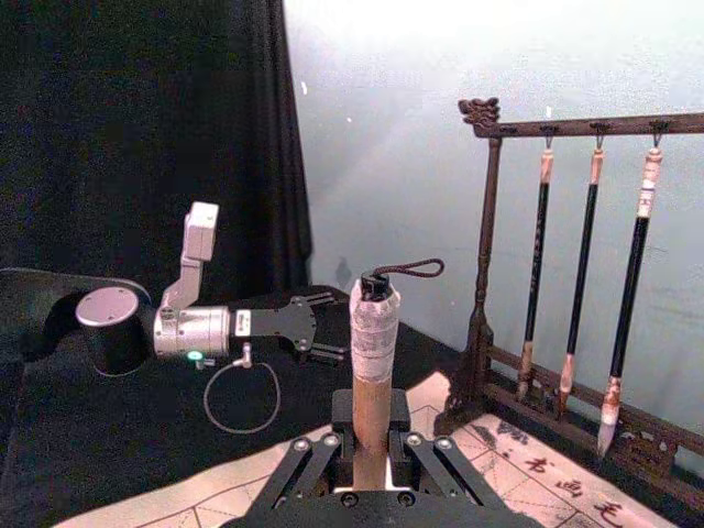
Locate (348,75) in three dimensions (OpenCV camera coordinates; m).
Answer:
(-0.002, -0.365, 0.831)

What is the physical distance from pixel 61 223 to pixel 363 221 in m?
0.58

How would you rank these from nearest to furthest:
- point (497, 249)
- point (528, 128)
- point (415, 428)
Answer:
point (528, 128), point (415, 428), point (497, 249)

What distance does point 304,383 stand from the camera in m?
0.63

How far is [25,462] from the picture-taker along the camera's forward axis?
1.582 ft

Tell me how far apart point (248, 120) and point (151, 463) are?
77.6 centimetres

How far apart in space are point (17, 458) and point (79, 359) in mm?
254

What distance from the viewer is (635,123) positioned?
32.2cm

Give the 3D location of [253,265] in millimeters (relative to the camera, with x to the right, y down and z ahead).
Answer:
(-238, 3, 1079)

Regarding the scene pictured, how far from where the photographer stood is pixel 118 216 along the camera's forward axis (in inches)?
34.38

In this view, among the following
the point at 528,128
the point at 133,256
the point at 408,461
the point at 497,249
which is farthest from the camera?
the point at 133,256

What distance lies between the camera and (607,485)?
1.379 ft

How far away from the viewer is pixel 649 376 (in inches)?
18.32

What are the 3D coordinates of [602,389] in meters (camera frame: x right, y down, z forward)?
(0.302, 0.150, 0.512)

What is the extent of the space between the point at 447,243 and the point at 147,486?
0.52 m

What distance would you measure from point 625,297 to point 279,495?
13.19 inches

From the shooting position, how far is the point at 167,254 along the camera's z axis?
948mm

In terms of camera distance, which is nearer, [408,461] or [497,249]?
[408,461]

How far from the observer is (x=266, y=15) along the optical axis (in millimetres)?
973

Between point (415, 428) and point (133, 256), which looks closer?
point (415, 428)

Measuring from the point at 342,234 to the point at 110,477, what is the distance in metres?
0.64

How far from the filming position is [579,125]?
0.36 meters

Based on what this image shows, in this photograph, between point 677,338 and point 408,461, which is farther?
point 677,338
